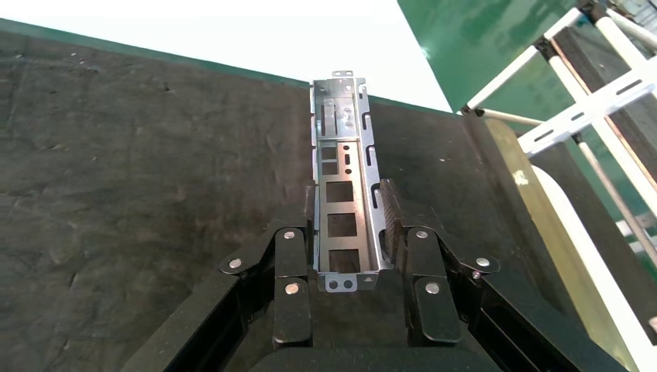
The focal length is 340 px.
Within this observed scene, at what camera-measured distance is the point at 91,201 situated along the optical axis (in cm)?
13.9

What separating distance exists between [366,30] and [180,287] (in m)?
0.44

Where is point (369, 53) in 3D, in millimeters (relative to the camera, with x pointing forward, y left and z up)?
(460, -56, 188)

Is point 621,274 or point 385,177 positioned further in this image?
point 621,274

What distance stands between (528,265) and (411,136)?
0.13 m

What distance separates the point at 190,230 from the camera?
0.15 m

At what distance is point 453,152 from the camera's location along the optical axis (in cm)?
27.9

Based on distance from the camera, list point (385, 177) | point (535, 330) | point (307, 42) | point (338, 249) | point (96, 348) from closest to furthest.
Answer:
point (535, 330), point (96, 348), point (338, 249), point (385, 177), point (307, 42)

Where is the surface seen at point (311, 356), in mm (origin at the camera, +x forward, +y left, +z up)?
(69, 4, -34)

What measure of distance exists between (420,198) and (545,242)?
0.388 ft

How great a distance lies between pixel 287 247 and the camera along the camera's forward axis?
0.11m

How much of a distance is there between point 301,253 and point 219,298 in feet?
0.10

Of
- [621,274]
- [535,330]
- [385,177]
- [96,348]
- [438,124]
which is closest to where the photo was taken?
[535,330]

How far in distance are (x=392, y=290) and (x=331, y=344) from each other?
0.05 metres

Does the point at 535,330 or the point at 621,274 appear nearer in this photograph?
the point at 535,330

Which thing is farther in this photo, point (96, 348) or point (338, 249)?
point (338, 249)

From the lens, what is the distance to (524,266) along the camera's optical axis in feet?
0.80

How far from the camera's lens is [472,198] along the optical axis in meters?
0.26

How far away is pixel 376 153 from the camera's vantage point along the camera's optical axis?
236 millimetres

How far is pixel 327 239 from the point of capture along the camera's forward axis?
0.16 meters

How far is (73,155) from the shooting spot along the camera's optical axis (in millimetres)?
144

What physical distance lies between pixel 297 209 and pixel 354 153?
0.06 m

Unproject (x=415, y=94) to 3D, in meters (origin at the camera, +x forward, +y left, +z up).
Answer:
(0.474, -0.121, 0.134)
